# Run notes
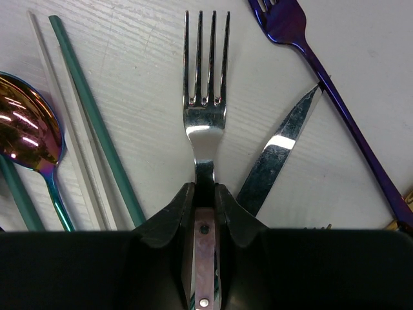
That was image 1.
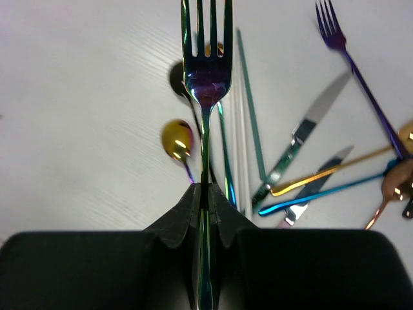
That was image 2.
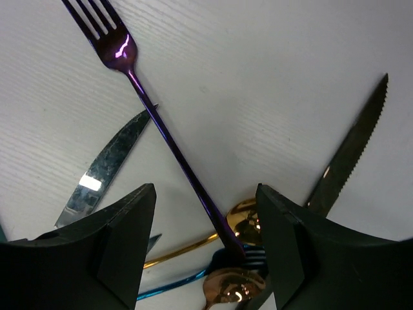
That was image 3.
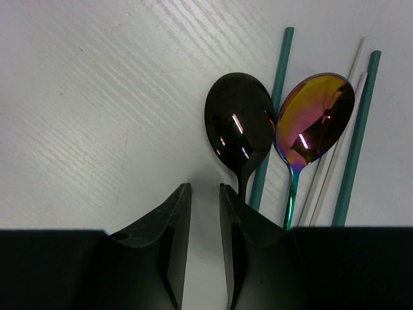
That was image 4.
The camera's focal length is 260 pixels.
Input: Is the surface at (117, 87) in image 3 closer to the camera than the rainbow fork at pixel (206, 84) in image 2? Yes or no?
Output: No
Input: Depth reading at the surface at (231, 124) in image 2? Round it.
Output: 0.31 m
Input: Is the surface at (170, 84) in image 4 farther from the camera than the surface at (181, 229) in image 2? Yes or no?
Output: Yes
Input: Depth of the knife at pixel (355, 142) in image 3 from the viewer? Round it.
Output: 0.17 m
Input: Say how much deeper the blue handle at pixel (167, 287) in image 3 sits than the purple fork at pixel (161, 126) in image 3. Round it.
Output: 0.03 m
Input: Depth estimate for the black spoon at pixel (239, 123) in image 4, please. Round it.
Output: 0.13 m
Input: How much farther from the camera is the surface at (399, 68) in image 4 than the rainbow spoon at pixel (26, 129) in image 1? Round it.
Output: 0.03 m
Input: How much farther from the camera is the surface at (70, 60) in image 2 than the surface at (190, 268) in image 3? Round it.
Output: 0.14 m
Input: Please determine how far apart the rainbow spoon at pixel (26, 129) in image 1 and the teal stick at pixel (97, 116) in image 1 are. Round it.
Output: 0.03 m
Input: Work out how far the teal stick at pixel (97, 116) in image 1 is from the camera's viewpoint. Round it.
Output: 0.14 m
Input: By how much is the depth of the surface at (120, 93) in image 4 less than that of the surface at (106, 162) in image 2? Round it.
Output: 0.18 m
